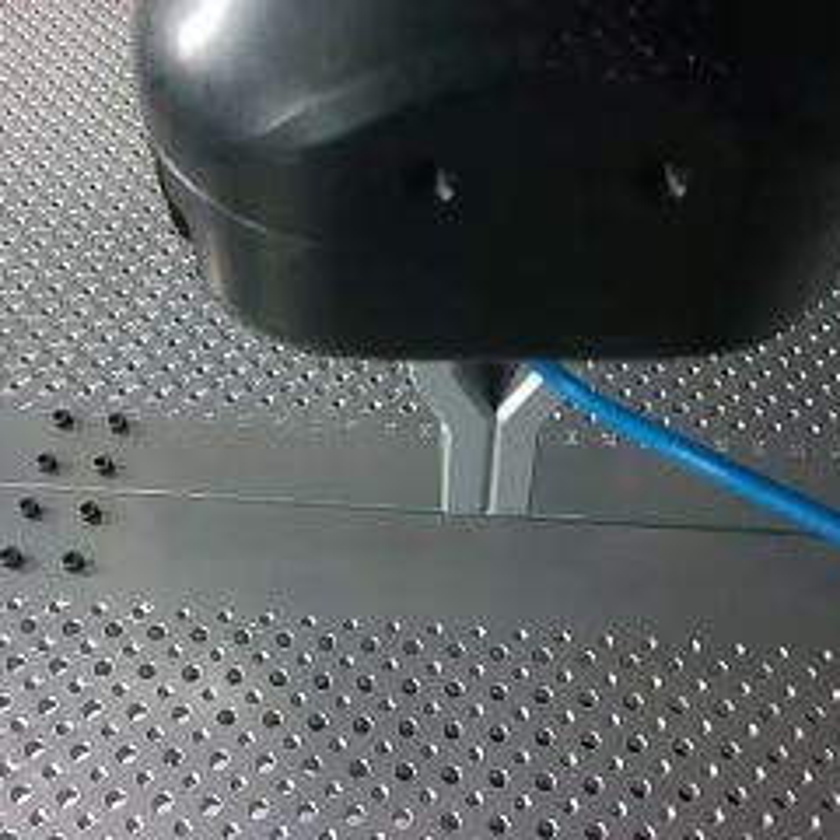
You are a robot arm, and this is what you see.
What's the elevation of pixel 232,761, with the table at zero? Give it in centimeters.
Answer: approx. 0.0 centimetres
